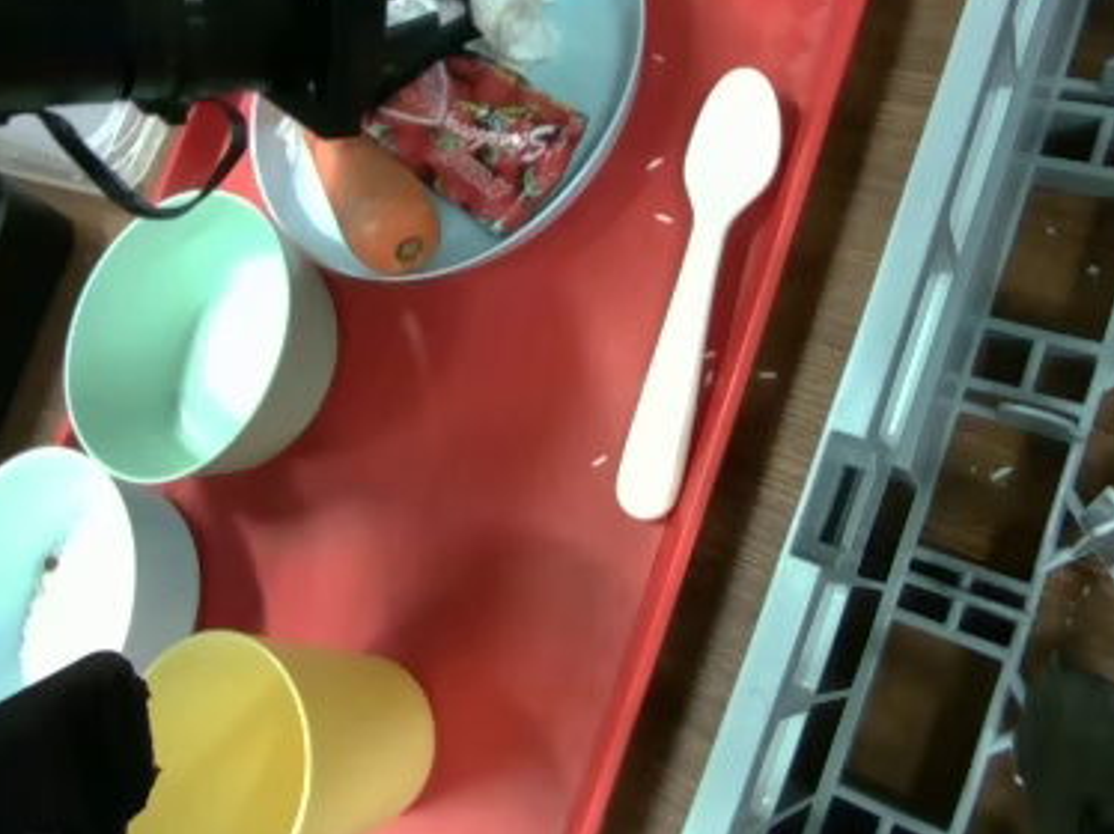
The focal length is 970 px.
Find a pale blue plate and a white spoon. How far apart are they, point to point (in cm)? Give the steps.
Pale blue plate: pixel (594, 72), depth ≈ 37.3 cm
White spoon: pixel (731, 159), depth ≈ 33.9 cm
Difference across the image ≈ 6.2 cm
Depth difference = 37.3 − 33.9 = 3.4 cm
Total distance = √(difference across the image² + depth difference²) = √(6.2² + 3.4²) = 7.1 cm
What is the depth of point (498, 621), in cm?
34.2
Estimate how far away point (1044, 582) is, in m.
0.264
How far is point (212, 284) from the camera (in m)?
0.424
